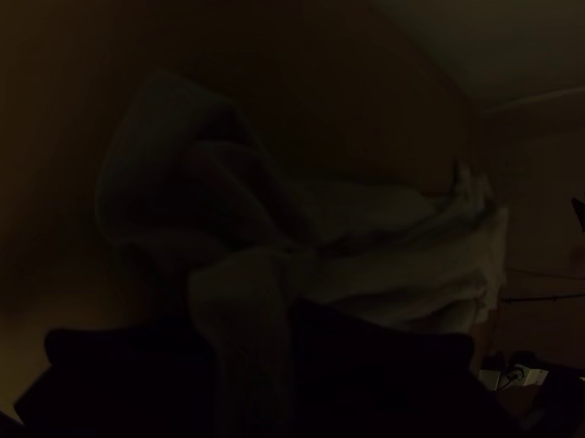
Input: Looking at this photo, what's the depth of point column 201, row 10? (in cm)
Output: Approximately 12.1 cm.
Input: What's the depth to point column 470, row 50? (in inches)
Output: Point column 470, row 50 sits about 16.7 in away.
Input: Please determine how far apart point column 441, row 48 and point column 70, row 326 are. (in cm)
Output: Around 65.2 cm, point to point.
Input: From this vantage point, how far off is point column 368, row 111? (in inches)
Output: Its depth is about 8.2 in.
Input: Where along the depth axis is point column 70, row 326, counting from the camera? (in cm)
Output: Close to 7.2 cm.
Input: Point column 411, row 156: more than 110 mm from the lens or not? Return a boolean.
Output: true
